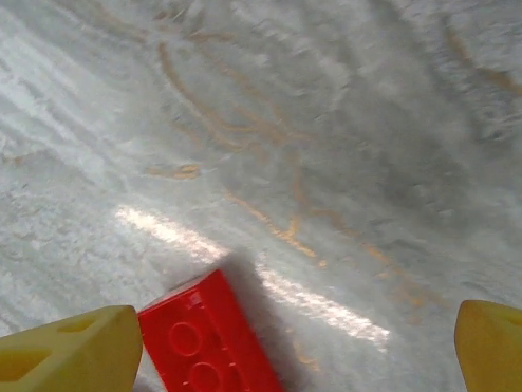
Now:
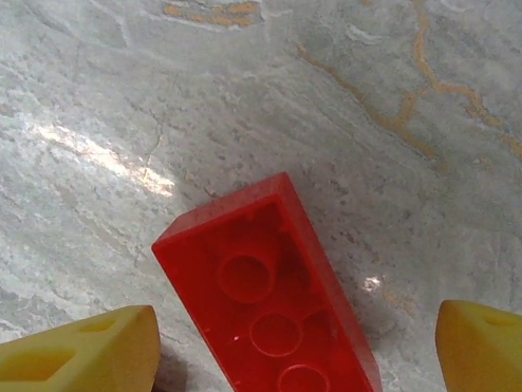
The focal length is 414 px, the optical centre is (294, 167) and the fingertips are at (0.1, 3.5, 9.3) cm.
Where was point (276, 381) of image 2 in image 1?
out of view
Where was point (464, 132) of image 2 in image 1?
[333, 240]
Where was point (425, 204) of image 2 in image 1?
[313, 291]
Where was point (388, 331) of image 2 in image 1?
[303, 385]
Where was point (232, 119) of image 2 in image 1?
[189, 234]
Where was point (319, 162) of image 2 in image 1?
[243, 260]
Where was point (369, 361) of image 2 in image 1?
out of view
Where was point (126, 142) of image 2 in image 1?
[128, 250]
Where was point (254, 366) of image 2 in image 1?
out of view
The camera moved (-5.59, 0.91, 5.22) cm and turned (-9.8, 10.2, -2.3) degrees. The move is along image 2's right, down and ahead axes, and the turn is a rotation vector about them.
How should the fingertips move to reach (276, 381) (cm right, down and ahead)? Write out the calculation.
Same point in image 1: out of view, so can't triangulate
Estimated depth: about 10.1 cm
Right of the camera = (x - centre x) * depth / focal length = (276 - 294) * 10.1 / 414 = -0.4 cm
Down from the camera = (y - centre y) * depth / focal length = (381 - 167) * 10.1 / 414 = 5.2 cm
From the fingertips = (right, down, depth) - fingertips = (-0.4, 5.2, 10.1) - (0.1, 3.5, 9.3) = (-0.5, 1.7, 0.8) cm
If I closed now, would that point be between the fingertips? no
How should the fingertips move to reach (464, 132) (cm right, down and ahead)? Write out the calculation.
Same point in image 1: (333, 240)
Lens distortion: small
Without the rotation = (333, 240) rotated by (9.8, -10.2, 2.3) degrees = (257, 168)
Disparity in x = 257 - 464 = -207 px
Pixels from centre = 257 - 294 = -37 px
Depth = (focal length * move right - pixels from centre * move ahead) / disparity = (414 * (-5.59) - (-37) * 5.22) / (-207) = (-2314.26 - (-193.14)) / (-207) = -2121.12 / (-207) = 10.2 cm
Right of the camera = (x - centre x) * depth / focal length = (464 - 294) * 10.2 / 414 = 4.2 cm
Down from the camera = (y - centre y) * depth / focal length = (132 - 167) * 10.2 / 414 = -0.9 cm
From the fingertips = (right, down, depth) - fingertips = (4.2, -0.9, 10.2) - (0.1, 3.5, 9.3) = (4.1, -4.4, 0.9) cm
If I closed now, would that point be between the fingertips? no
